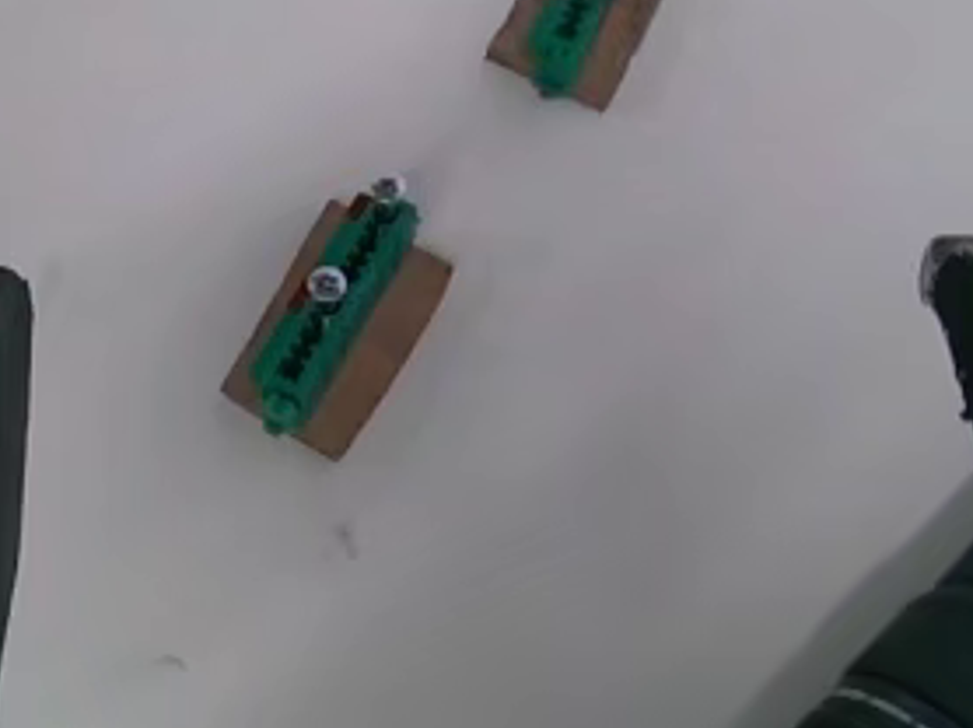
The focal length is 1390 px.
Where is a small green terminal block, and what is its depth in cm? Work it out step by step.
Pixel: (362, 257)
Edge pixels: (262, 423), (402, 188)
Size in the image = √((402 − 262)² + (423 − 188)²) = 274 px
Real size ≈ 4.7 cm
Depth = focal length × real size / size in the image = 1390 × 4.7 / 274 = 23.8 cm
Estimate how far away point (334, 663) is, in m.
0.225
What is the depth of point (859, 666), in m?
0.205
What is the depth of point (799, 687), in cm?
22.4
